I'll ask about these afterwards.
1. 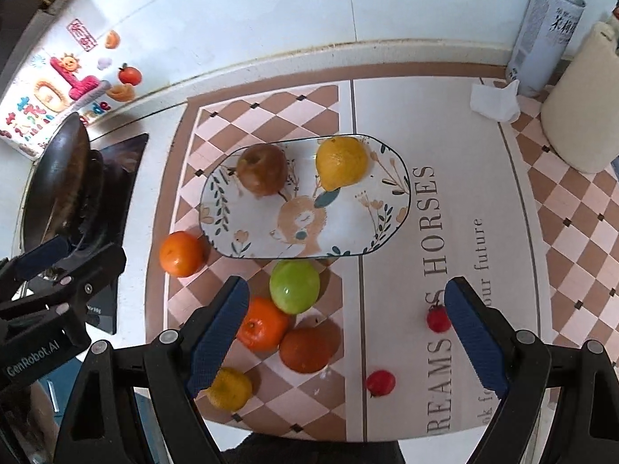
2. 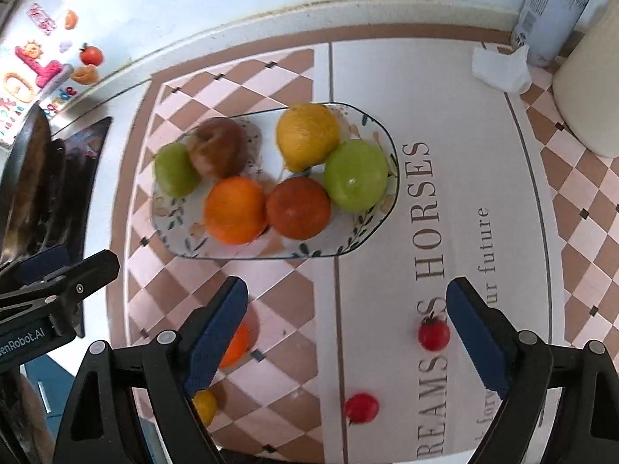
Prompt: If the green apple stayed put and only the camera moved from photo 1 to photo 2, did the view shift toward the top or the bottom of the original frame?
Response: The bottom

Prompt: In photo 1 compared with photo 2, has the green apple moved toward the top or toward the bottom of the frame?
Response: Toward the bottom

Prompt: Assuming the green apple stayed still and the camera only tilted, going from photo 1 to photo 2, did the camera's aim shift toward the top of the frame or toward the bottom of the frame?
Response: Toward the bottom of the frame

